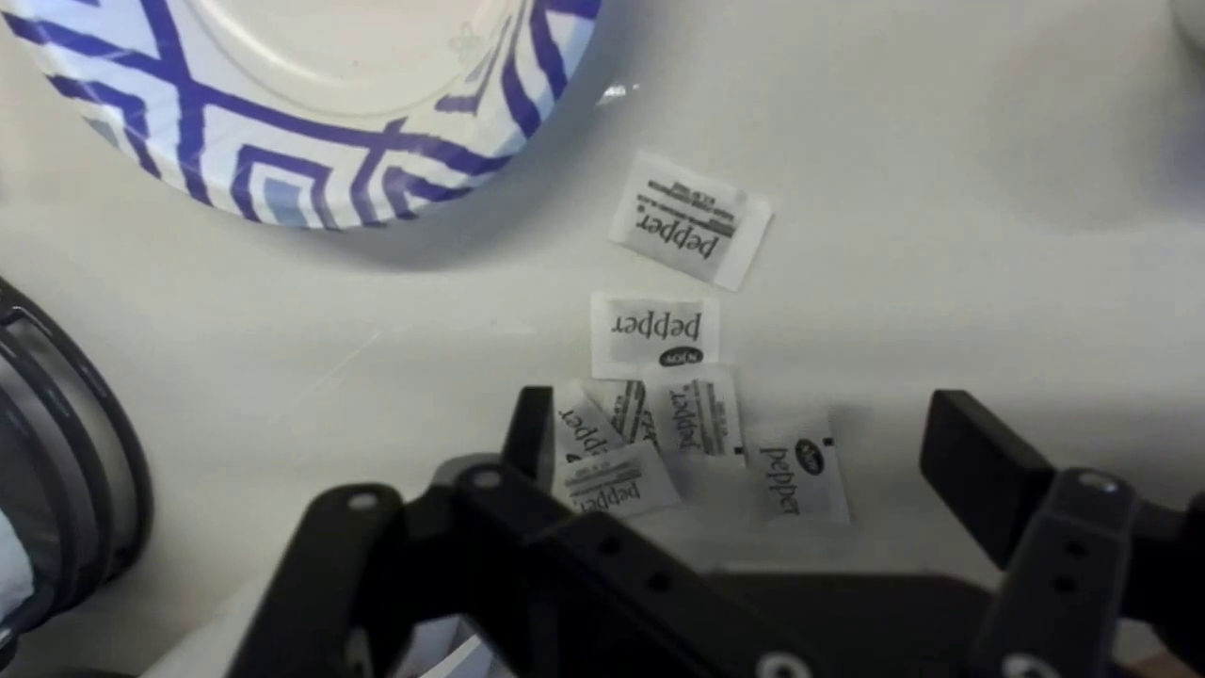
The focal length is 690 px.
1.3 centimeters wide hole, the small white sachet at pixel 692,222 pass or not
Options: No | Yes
No

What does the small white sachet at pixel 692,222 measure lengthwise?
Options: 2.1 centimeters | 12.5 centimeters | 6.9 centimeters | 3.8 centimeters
3.8 centimeters

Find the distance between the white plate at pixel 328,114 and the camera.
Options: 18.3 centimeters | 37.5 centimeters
18.3 centimeters

